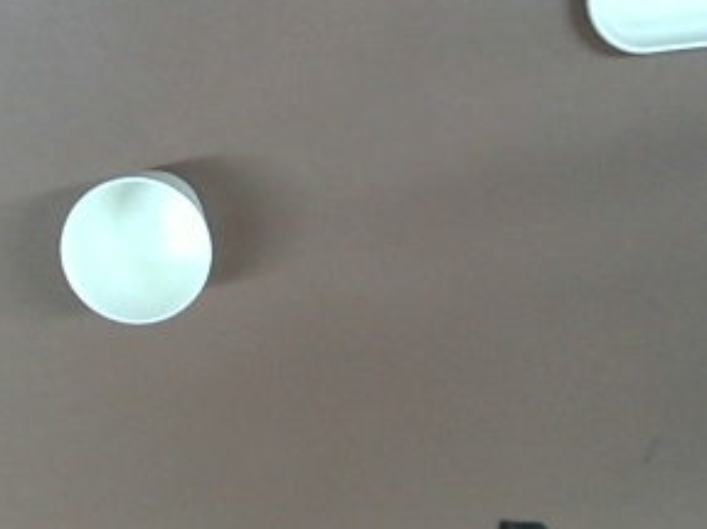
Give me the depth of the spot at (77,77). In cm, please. about 53.2 cm
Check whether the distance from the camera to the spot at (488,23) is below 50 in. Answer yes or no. yes
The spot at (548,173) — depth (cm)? about 58.2 cm
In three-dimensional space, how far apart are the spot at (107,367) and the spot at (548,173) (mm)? about 292 mm
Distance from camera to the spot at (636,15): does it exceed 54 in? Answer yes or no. no
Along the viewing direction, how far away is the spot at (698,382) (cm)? about 63.0 cm
